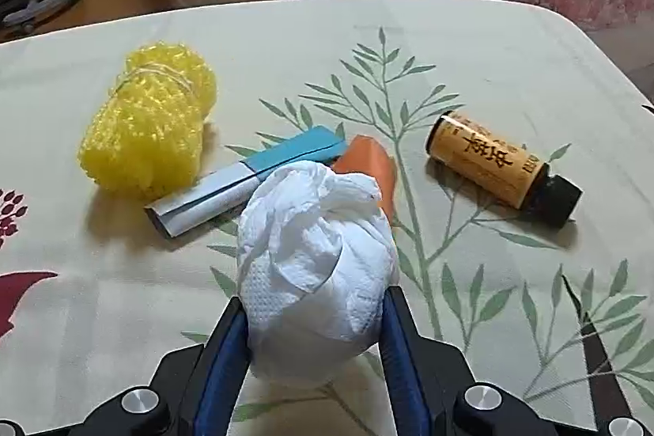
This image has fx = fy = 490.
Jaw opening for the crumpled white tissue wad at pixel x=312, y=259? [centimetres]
3.9 centimetres
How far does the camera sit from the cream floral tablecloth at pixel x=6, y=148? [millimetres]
237 millimetres
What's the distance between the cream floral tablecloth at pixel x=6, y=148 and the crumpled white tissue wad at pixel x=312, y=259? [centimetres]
22.0 centimetres
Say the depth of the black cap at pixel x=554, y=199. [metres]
0.183 metres
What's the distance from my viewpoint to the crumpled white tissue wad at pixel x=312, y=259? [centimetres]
10.6 centimetres
